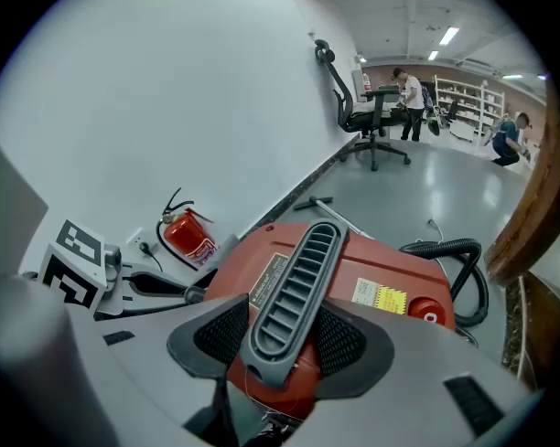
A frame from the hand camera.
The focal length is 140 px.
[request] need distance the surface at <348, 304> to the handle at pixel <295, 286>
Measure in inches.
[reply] Somewhere around 1.6in.
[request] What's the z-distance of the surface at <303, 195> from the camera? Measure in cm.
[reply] It's about 103.0cm away.
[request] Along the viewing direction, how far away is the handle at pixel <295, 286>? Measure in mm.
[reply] 97mm or so.
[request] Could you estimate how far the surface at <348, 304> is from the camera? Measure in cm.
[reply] That's 8.2cm.
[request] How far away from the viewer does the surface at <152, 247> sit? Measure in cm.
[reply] Roughly 42.1cm from the viewpoint.
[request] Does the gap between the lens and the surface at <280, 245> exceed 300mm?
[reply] no
